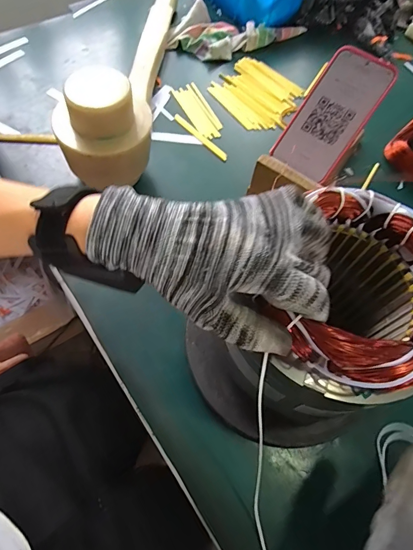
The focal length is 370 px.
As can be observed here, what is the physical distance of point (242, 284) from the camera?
210 mm

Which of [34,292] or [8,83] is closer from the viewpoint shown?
[8,83]

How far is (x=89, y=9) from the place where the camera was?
0.648 m

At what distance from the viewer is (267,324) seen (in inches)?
8.83

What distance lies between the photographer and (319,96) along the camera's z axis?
471 millimetres

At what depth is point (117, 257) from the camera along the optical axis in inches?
8.74

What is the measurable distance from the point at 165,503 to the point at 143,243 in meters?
0.420

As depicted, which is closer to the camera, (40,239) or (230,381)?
(40,239)

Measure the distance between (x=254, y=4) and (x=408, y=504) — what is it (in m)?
0.718

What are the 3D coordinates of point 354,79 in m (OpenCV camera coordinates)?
(0.184, -0.246, 0.466)

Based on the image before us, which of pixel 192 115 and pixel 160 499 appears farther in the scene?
pixel 192 115

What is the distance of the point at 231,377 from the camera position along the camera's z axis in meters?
0.369

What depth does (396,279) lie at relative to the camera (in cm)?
29.4

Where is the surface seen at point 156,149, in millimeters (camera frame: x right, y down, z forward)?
(-73, -182, 518)

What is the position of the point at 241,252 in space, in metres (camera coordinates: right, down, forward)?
(0.019, -0.013, 0.205)

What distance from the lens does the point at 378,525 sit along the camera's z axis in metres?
0.245

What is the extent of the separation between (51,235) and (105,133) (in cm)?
20.7

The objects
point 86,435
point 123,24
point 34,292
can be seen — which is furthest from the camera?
point 34,292

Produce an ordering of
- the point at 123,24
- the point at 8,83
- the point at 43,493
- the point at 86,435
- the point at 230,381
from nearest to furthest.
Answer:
1. the point at 230,381
2. the point at 43,493
3. the point at 86,435
4. the point at 8,83
5. the point at 123,24

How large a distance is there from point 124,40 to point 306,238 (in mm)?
610

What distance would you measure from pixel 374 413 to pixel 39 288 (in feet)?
2.773

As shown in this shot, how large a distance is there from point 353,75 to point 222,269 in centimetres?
40.0

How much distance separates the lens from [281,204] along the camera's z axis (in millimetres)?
229
